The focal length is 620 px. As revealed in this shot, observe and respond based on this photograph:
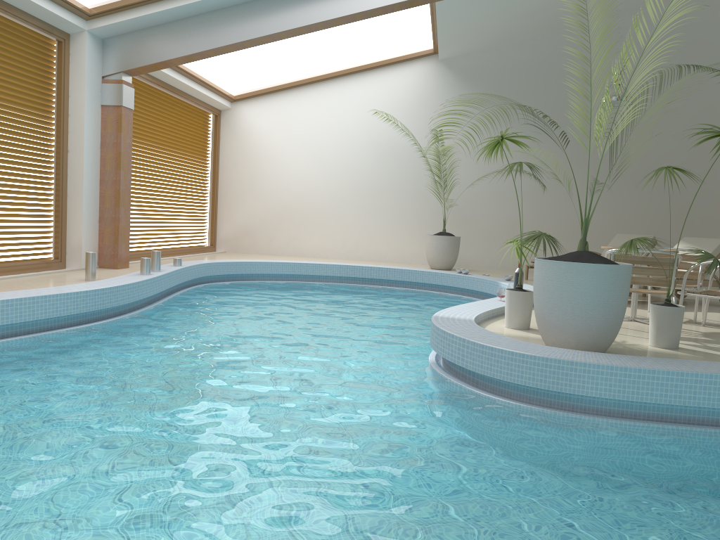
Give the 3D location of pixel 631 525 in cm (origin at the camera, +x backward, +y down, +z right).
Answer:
(-238, 98, 103)

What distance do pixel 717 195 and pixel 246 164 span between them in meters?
9.40

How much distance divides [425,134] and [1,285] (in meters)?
8.62

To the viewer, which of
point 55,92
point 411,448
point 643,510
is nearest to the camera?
point 643,510

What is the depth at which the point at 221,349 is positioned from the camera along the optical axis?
16.5 ft

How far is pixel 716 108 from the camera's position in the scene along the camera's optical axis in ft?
39.0

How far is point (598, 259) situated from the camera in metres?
4.31

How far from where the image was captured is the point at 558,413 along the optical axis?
3788mm

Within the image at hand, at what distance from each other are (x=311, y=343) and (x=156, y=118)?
708 centimetres

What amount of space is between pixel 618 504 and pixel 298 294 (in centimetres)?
671

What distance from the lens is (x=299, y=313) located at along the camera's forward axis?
714cm

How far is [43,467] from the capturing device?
2610mm

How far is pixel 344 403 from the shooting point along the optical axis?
375 centimetres

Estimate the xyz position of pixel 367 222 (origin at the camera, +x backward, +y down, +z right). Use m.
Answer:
(-12.97, -0.99, 0.15)

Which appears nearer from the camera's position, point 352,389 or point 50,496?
point 50,496

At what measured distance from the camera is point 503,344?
163 inches

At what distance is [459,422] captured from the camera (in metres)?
3.51

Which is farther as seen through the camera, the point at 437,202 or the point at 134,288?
the point at 437,202

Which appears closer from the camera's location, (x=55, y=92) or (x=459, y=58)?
(x=55, y=92)

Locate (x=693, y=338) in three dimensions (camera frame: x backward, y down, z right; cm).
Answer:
(-531, 58, 284)

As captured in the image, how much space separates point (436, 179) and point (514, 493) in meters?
10.5

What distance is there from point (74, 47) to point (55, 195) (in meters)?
1.90

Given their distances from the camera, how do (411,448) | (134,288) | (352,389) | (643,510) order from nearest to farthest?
(643,510), (411,448), (352,389), (134,288)
